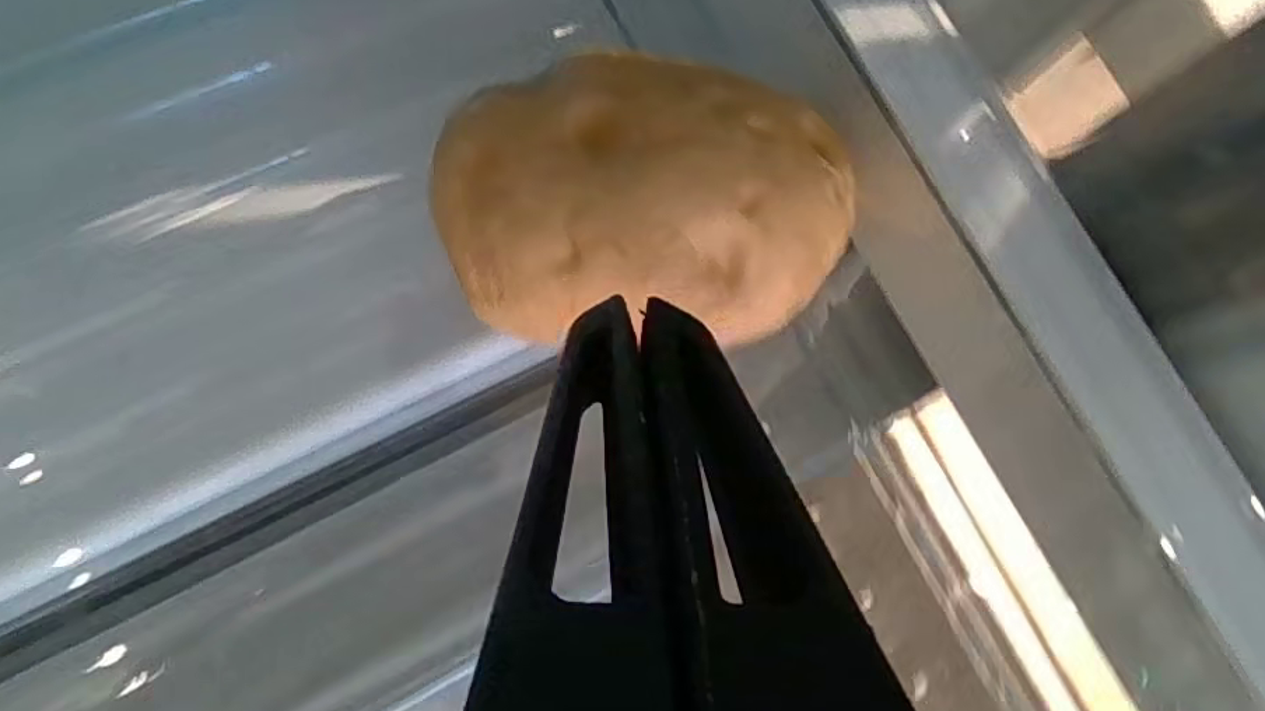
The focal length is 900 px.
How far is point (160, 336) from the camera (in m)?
0.210
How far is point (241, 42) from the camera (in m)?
0.224
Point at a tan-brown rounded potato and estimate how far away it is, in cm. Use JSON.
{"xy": [665, 219], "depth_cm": 16.1}
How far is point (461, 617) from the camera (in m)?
0.254
